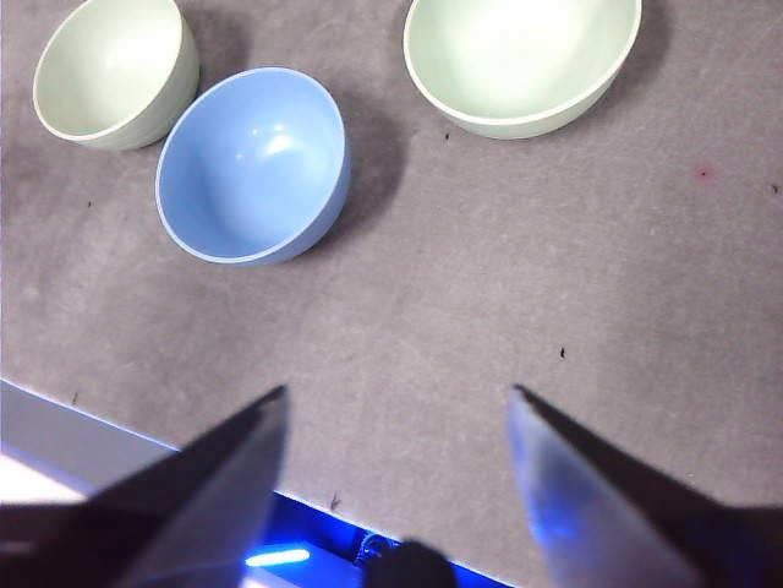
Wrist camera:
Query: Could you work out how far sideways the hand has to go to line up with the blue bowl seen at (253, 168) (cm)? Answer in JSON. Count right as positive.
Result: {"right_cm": -11.1}
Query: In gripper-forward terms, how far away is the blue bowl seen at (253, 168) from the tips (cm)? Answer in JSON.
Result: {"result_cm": 30.8}
